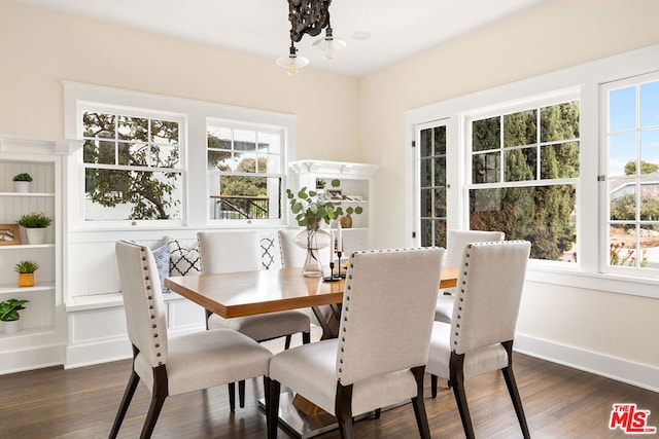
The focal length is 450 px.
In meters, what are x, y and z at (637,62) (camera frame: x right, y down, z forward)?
(2.06, -1.05, 3.00)

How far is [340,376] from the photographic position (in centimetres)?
175

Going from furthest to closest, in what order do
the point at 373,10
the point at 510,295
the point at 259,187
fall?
the point at 259,187 → the point at 373,10 → the point at 510,295

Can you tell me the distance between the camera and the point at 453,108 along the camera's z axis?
4.29 m

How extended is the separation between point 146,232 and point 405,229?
2.60m

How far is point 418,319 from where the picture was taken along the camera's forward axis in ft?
6.23

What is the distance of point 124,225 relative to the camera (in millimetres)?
4020

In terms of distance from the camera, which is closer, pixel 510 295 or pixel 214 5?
pixel 510 295

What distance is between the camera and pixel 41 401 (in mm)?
2750

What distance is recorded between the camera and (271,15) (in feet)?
12.2

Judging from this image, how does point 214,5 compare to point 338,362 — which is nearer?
point 338,362

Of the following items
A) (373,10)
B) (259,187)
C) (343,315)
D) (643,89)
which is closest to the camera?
(343,315)

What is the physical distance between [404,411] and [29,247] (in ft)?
9.52

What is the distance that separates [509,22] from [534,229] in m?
1.77

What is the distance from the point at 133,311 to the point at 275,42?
3100mm

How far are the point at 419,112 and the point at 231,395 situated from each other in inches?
131

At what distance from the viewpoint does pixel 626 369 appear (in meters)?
3.06

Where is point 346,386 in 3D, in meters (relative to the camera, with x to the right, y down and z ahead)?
(0.07, 0.65, 1.76)

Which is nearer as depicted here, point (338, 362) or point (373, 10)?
point (338, 362)

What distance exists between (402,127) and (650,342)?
296cm

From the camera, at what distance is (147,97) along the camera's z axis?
13.3 feet

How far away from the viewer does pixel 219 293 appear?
2150 millimetres

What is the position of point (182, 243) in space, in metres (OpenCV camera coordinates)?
(-1.35, 0.22, 4.14)
